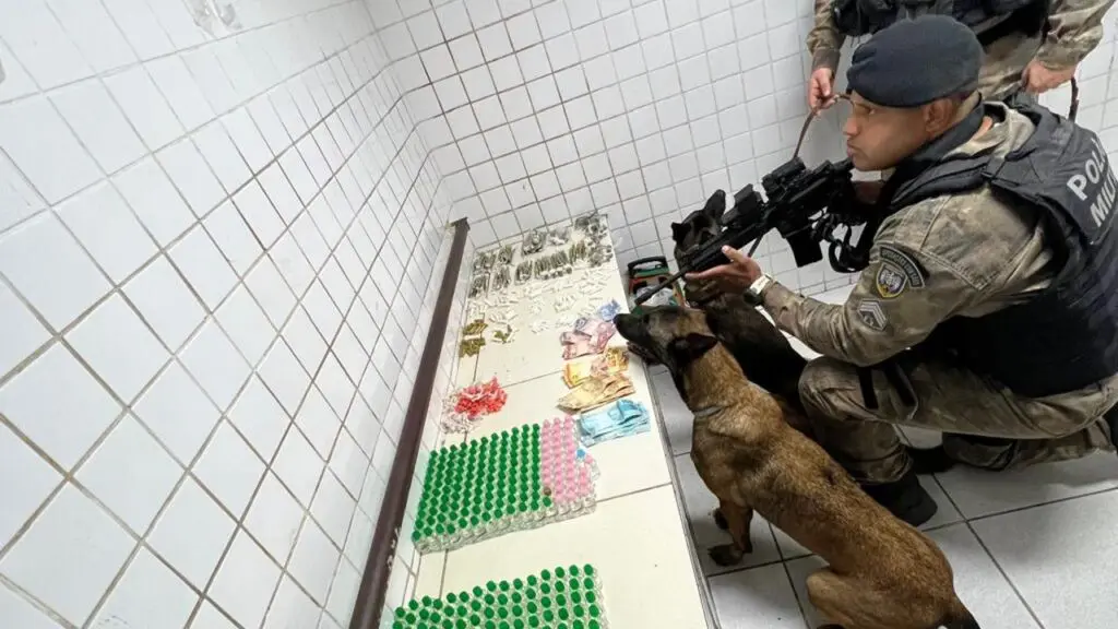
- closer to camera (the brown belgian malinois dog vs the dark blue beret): The dark blue beret.
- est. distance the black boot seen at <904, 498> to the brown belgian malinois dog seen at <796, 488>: 0.5 m.
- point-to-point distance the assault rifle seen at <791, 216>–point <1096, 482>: 1.1 m.
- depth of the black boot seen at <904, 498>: 1.6 m.
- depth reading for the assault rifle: 1.5 m.
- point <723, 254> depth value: 1.6 m.
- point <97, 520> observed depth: 0.8 m.
